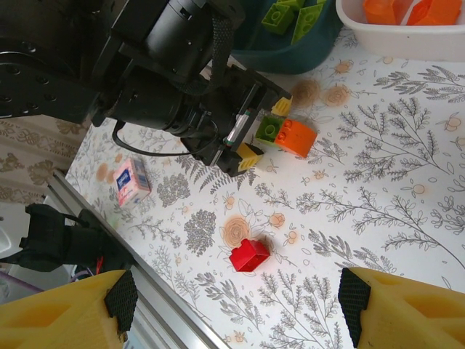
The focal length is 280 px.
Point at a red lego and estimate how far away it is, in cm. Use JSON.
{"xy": [245, 257], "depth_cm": 30.4}
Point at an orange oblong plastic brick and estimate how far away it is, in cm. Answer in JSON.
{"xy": [389, 12], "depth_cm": 29.2}
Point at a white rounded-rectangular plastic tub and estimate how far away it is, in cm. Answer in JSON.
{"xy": [434, 43], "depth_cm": 24.7}
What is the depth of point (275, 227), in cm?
32.8
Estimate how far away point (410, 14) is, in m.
0.304
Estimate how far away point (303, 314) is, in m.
0.284
